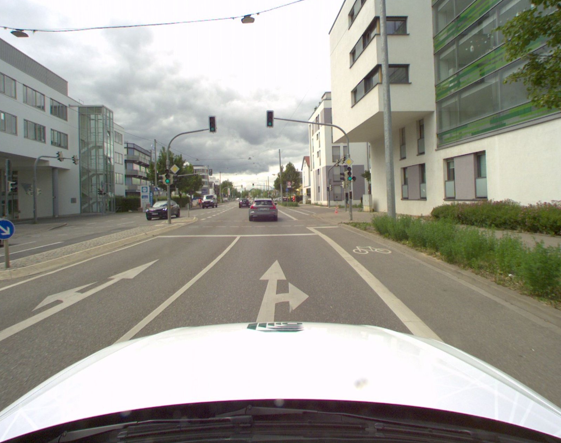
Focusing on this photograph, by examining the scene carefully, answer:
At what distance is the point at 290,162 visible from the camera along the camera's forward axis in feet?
186

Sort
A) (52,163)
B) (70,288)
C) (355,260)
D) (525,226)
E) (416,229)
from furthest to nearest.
(52,163) > (525,226) > (416,229) > (355,260) > (70,288)

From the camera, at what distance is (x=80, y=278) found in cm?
680

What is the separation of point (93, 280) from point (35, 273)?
164cm

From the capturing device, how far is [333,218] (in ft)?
73.5

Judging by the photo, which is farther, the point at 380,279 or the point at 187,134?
the point at 187,134

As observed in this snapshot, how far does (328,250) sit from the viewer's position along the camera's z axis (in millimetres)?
9766

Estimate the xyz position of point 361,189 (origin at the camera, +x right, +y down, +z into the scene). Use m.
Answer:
(11.99, -4.85, 50.73)

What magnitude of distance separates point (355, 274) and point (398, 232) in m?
4.55

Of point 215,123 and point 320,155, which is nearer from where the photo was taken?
point 215,123

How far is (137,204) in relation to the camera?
51801mm

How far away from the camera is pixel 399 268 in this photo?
7250 mm

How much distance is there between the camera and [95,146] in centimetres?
4311

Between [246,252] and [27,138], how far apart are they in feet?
136

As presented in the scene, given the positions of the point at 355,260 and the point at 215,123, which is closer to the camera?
the point at 355,260

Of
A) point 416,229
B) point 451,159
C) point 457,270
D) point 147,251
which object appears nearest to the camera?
point 457,270

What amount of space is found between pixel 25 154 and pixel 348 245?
125 feet

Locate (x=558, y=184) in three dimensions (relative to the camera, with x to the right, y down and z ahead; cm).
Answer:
(999, -137, 1245)

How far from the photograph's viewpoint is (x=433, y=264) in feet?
24.5

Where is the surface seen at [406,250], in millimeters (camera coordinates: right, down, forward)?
(3310, 749, 9143)

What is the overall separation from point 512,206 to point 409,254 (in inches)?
295

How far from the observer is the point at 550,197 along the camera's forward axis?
12823 mm

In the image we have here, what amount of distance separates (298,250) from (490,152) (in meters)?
11.5
